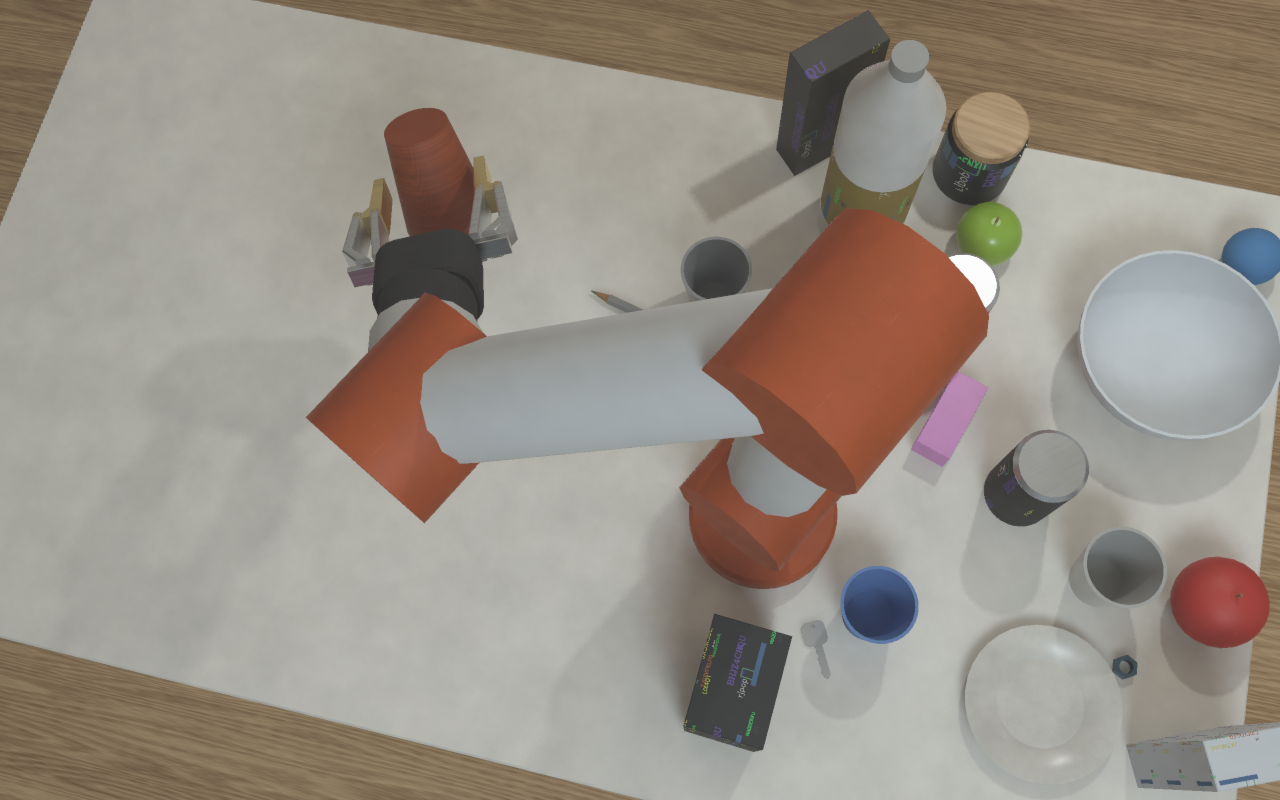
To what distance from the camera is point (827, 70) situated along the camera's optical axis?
113.2 centimetres

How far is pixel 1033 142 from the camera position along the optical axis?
88.29 inches

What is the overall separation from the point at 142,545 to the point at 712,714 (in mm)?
603

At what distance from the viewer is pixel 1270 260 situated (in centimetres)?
120.8

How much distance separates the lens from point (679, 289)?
4.197 feet

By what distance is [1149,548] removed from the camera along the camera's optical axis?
1114 millimetres

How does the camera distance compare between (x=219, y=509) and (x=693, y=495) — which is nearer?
(x=693, y=495)

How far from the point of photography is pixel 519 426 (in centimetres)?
76.4

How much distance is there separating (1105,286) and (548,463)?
22.42 inches

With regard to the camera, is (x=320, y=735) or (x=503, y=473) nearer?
(x=503, y=473)

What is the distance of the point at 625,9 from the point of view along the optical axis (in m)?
2.353

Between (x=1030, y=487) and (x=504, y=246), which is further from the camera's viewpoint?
(x=1030, y=487)

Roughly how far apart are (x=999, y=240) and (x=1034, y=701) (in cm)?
44.2

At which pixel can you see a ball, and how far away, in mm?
(1253, 254), 1209 mm

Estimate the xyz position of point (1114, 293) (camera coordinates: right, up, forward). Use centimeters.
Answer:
(46.7, 10.5, 122.2)

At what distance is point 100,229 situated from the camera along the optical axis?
1.324 m

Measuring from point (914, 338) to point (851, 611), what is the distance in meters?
0.589

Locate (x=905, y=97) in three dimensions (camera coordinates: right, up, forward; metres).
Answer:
(0.218, 0.249, 1.020)
